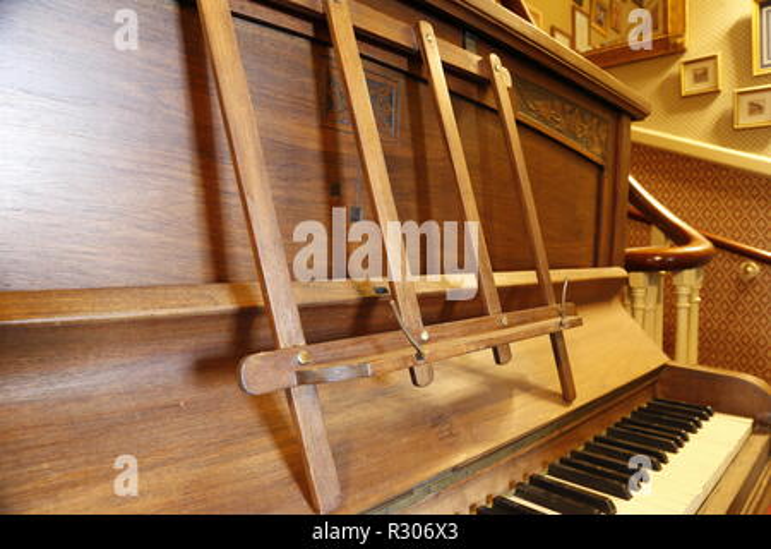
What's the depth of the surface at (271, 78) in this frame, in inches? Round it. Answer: 23 inches
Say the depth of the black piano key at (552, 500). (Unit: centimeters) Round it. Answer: 60 centimeters
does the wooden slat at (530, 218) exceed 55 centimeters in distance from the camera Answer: Yes
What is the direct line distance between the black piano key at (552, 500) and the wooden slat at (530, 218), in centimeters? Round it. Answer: 30 centimeters
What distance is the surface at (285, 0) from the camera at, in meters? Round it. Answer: 0.58 meters
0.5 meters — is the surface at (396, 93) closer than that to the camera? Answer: No
